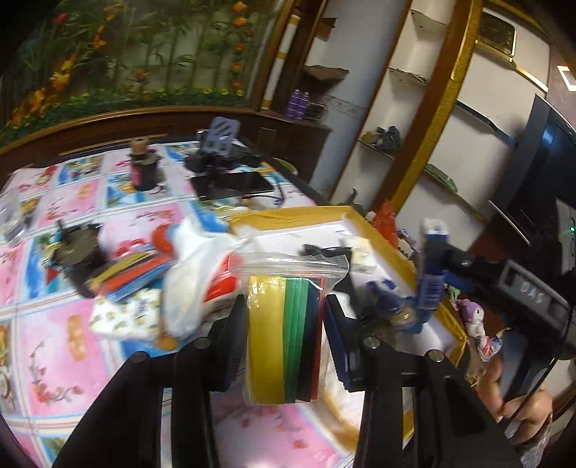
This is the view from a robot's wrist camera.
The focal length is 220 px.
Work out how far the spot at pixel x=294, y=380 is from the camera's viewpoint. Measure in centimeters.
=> That's 9.9 cm.
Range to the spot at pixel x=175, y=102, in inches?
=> 38.2 in or so.
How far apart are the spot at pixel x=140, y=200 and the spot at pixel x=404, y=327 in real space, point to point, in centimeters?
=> It comes to 44.9 cm.
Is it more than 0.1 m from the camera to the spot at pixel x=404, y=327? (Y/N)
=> Y
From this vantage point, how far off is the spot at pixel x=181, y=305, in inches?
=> 6.5 in, roughly.
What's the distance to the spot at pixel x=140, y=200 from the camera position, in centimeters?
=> Approximately 31.7 cm.
